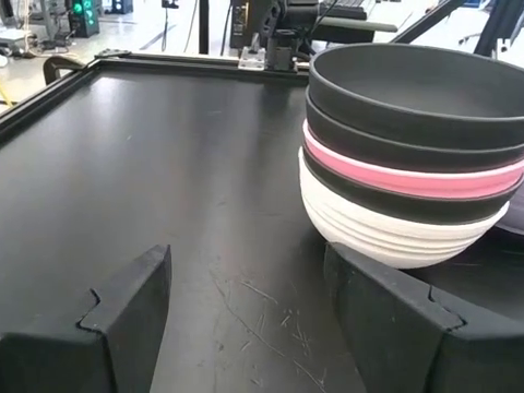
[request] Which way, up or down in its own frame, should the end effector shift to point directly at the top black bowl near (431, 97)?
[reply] up
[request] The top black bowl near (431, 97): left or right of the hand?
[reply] right
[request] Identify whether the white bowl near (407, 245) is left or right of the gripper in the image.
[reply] right
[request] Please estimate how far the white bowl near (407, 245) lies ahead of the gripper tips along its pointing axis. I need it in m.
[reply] 0.105 m
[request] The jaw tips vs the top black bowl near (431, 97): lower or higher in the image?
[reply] lower
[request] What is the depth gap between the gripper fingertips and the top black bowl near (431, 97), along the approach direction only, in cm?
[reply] 19.7 cm
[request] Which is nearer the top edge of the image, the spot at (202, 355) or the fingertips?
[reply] the fingertips
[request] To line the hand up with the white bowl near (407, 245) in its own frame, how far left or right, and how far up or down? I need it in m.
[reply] 0.110 m right; 0.048 m down
